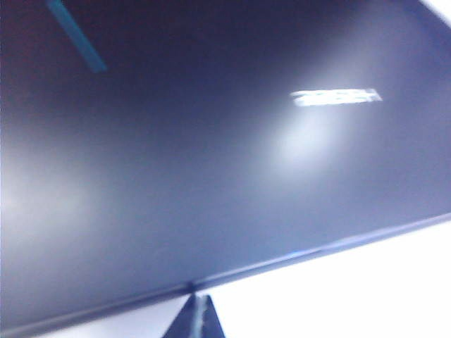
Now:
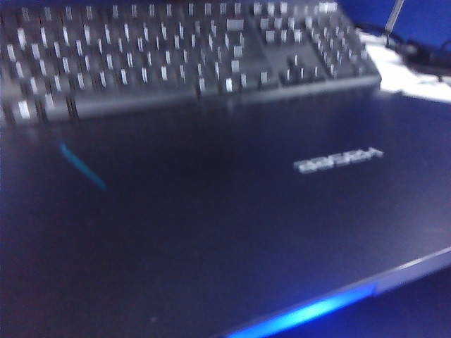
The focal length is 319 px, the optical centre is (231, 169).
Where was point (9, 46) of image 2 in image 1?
out of view
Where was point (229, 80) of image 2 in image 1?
out of view
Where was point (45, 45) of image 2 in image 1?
out of view
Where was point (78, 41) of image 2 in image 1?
out of view
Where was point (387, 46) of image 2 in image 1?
out of view
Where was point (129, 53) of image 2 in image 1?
out of view
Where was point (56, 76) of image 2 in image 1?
out of view
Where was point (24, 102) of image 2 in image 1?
out of view
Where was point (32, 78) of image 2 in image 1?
out of view
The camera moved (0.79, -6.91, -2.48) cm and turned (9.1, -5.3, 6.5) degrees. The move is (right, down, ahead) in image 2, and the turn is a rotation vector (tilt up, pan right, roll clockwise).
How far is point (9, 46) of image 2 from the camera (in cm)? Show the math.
Same point in image 1: out of view, so can't triangulate
Depth ≈ 29.2 cm
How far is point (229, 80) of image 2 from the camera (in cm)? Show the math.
Same point in image 1: out of view, so can't triangulate
Depth ≈ 33.7 cm
